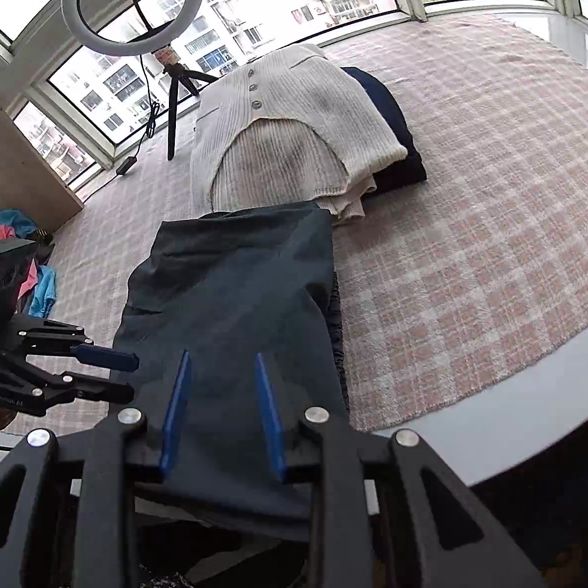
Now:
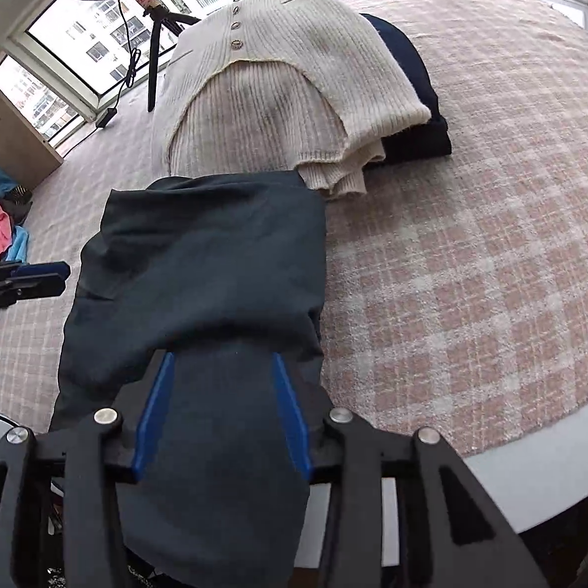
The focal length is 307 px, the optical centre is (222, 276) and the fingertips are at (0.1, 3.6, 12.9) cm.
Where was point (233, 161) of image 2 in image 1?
[262, 199]
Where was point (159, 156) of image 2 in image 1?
[201, 197]
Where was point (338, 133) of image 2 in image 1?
[341, 173]
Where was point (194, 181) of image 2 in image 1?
[233, 213]
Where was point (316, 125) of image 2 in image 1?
[325, 168]
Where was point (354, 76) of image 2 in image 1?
[350, 128]
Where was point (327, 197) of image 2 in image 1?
[336, 222]
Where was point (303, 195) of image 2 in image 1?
[318, 219]
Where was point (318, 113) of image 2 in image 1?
[325, 159]
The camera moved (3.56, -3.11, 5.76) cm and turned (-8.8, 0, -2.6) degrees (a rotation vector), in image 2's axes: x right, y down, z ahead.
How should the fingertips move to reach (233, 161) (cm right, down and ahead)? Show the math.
In image 1: (262, 199)
Lens distortion: small
Without the rotation = (262, 199) rotated by (8.8, 0, 2.6) degrees = (269, 149)
Parallax in x = 269 − 233 = 36 px
Pixels from centre = 269 − 222 = 47 px
Depth = (focal length × move right − pixels from centre × move ahead) ÷ parallax = (307 × 3.56 − 47 × 5.76) ÷ 36 = (1092.92 − 270.72) ÷ 36 = 822.2 ÷ 36 = 22.8 cm
Right of the camera ≈ 0.9 cm
Down from the camera ≈ -8.9 cm
From the fingertips = (right, down, depth) − fingertips = (0.9, -8.9, 22.8) − (0.1, 3.6, 12.9) = (0.8, -12.5, 9.9) cm
Is that point where the fingertips would close? no
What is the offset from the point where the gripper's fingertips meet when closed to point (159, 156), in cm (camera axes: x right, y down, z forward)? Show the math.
In image 1: (201, 197)
Lens distortion: too large to triangulate
Estimated depth ≈ 23.9 cm
Right of the camera ≈ -5.2 cm
Down from the camera ≈ -10.0 cm
From the fingertips = (right, down, depth) − fingertips = (-5.2, -10.0, 23.9) − (0.1, 3.6, 12.9) = (-5.3, -13.6, 11.0) cm
Is that point where the fingertips would close? no
